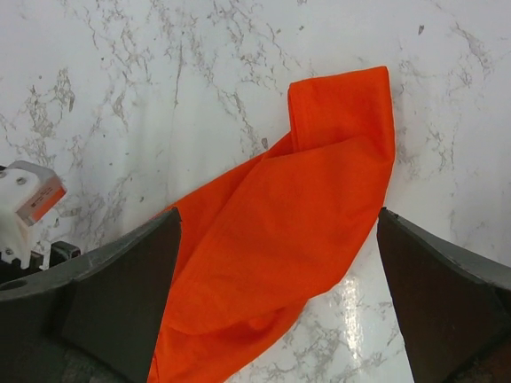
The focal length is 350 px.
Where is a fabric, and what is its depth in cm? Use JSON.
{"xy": [277, 230], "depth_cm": 33.9}
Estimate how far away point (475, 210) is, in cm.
36.3
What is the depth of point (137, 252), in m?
0.106
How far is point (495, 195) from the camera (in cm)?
36.5
